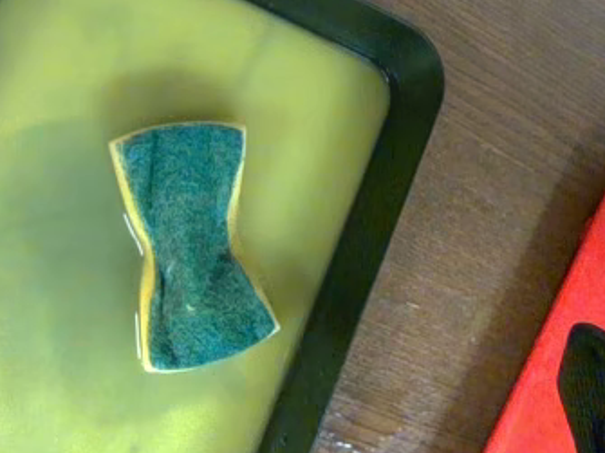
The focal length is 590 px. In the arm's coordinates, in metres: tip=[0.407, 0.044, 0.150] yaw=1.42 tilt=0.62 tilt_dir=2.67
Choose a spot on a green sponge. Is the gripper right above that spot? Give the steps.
Green sponge: at (204, 307)
Going straight down, the gripper lands at: (199, 284)
Offset right in the image ≈ 0.002 m
Offset up in the image ≈ -0.009 m
Image right, in the arm's axes = (cos(yaw), sin(yaw)) = (cos(1.42), sin(1.42)) = (0.150, 0.989)
Image up, in the arm's axes = (-sin(yaw), cos(yaw)) = (-0.989, 0.150)
Move = offset right * image right + offset up * image up = 0.002 * (0.150, 0.989) + (-0.009) * (-0.989, 0.150) = (0.009, 0.001) m
Goal = tip + move = (0.407, 0.044) + (0.009, 0.001) = (0.416, 0.045) m
Length of the move = sqrt(0.009^2 + 0.001^2) = 0.009 m
Lined up (within 0.02 m)? 0.009 < 0.02, so yes
